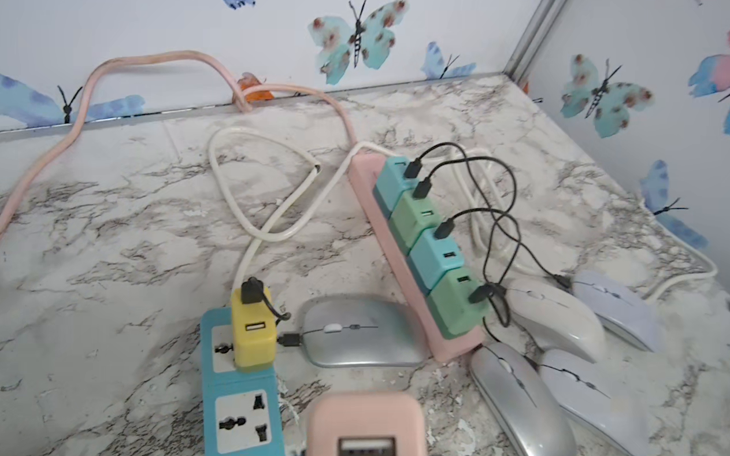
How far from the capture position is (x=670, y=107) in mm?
612

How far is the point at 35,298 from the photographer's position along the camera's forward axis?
28.7cm

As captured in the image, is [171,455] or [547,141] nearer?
[171,455]

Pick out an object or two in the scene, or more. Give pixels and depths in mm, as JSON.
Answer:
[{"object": "pink USB charger", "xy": [366, 422], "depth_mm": 78}, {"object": "blue power strip", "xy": [240, 441], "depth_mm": 243}]

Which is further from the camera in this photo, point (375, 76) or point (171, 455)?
point (375, 76)

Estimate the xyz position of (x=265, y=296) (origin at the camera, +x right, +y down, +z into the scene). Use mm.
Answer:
(-66, 43, 254)

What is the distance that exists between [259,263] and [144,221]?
110mm

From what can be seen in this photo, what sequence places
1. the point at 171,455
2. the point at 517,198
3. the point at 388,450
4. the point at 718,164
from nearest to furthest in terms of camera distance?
the point at 388,450 → the point at 171,455 → the point at 517,198 → the point at 718,164

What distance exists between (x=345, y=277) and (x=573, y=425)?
24.5 centimetres

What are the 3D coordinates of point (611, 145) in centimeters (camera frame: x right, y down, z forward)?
(42.5, -13.1, 69.0)

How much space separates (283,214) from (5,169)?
0.25m

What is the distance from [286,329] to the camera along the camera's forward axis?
32.9cm

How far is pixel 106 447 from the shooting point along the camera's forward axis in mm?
245

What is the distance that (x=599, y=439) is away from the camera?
350mm

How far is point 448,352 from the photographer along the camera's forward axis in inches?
13.13

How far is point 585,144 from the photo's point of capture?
72.6 cm

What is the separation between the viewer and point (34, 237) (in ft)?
1.03

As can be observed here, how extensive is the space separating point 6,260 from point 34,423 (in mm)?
129
